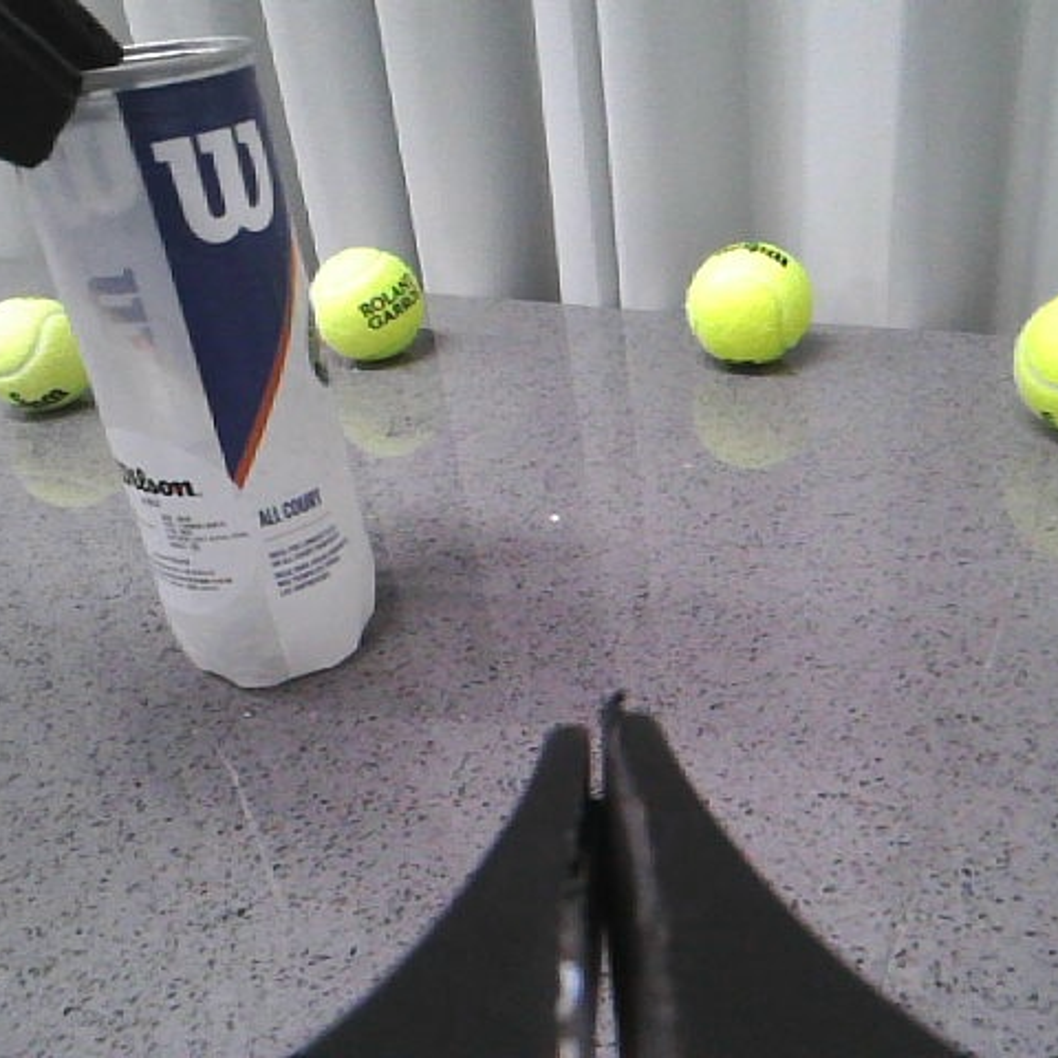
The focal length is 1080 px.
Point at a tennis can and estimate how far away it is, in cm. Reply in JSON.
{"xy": [157, 208], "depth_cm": 28.6}
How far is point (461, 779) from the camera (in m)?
0.34
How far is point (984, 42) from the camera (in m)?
0.56
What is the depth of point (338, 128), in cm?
76.1
